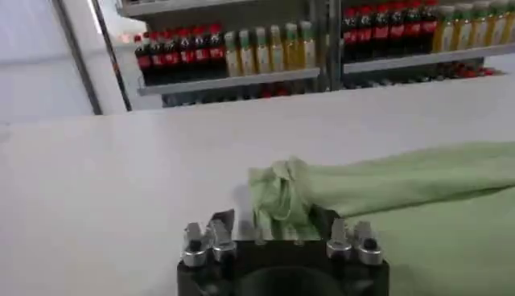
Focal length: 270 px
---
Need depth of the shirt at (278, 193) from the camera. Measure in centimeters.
25.5

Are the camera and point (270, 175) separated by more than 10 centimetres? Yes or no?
yes

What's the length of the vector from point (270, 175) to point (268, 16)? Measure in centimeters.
136.7

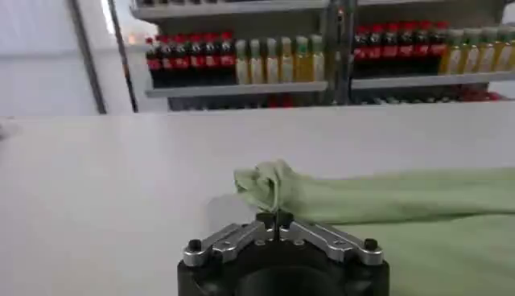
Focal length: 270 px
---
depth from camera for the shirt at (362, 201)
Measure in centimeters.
26.3

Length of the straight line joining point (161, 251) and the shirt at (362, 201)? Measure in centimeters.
19.2

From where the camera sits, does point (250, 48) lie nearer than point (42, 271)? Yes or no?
no

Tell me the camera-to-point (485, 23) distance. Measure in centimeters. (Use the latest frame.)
146.9

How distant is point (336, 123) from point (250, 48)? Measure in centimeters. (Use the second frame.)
89.7

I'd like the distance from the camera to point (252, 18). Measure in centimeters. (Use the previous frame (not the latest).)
143.5

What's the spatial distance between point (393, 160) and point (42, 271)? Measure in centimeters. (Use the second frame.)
38.6

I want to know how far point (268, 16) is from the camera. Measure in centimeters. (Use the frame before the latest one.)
142.5

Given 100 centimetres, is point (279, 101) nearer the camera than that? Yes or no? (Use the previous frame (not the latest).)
yes

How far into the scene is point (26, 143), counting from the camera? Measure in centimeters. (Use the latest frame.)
47.4

